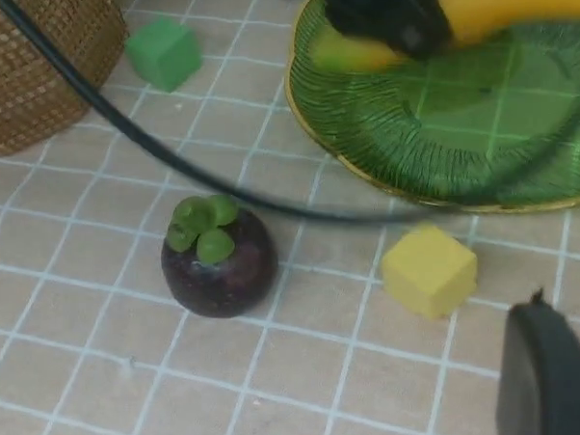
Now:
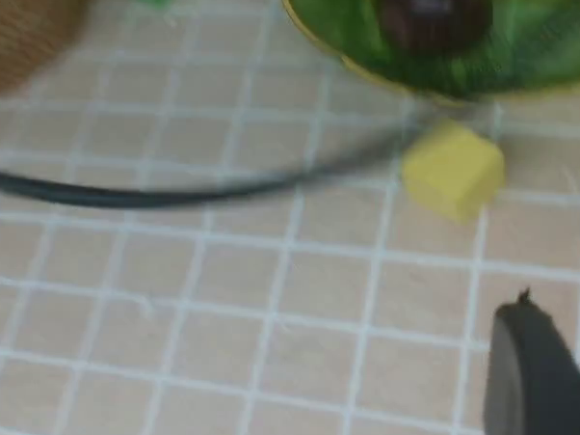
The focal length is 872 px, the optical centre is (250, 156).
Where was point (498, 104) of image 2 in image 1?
[475, 216]
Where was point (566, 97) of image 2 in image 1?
[536, 218]
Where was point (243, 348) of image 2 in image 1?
[214, 417]
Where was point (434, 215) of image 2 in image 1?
[407, 311]
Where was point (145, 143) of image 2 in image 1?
[141, 213]
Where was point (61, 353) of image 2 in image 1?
[36, 404]
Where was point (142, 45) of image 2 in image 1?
[148, 123]
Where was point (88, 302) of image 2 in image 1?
[68, 357]
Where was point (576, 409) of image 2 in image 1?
on the gripper
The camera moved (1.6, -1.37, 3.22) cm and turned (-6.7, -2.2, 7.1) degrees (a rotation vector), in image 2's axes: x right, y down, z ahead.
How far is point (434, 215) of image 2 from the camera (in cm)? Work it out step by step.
In image 1: (407, 311)
Lens distortion: small
With the camera's turn undone = (407, 311) rotated by (6.7, 2.2, -7.1) degrees = (451, 186)
Shift in y = 186 - 215 = -29 px
Pixels from centre = 186 - 156 = 30 px
Depth = (focal length × move down - pixels from centre × move ahead) / shift = (872 × (-1.37) - 30 × 3.22) / (-29) = (-1194.64 - 96.6) / (-29) = -1291.24 / (-29) = 44.5 cm
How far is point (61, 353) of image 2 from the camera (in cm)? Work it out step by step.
In image 1: (36, 404)
Lens distortion: small
With the camera's turn undone = (36, 404) rotated by (6.7, 2.2, -7.1) degrees = (101, 317)
Shift in x = 101 - 61 = 40 px
Pixels from centre = 101 - 250 = -149 px
Depth = (focal length × move right - pixels from centre × move ahead) / shift = (872 × 1.6 - (-149) × 3.22) / 40 = (1395.2 - (-479.78)) / 40 = 1874.98 / 40 = 46.9 cm
